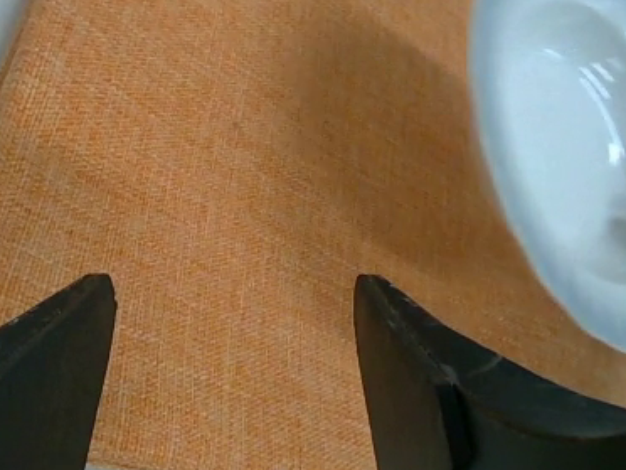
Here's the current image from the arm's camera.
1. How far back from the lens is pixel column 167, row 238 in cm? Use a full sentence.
From the lens, pixel column 167, row 238 is about 23.3 cm away.
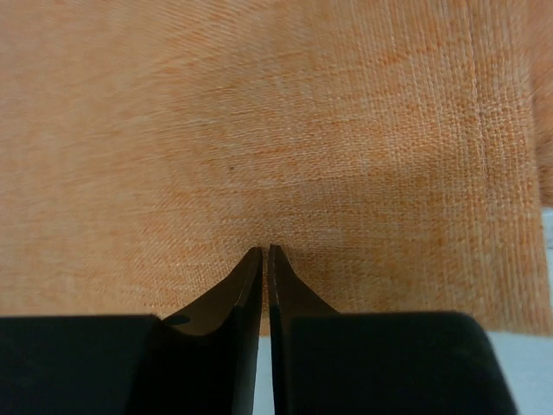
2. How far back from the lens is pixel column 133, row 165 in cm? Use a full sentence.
From the lens, pixel column 133, row 165 is about 16.9 cm away.
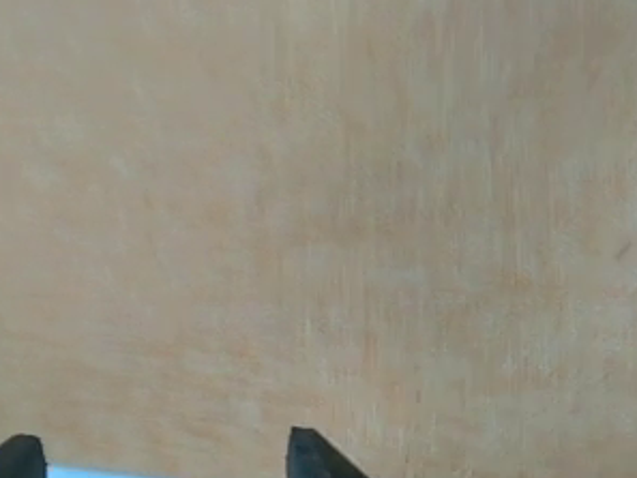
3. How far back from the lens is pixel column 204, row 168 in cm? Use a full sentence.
From the lens, pixel column 204, row 168 is about 32.1 cm away.
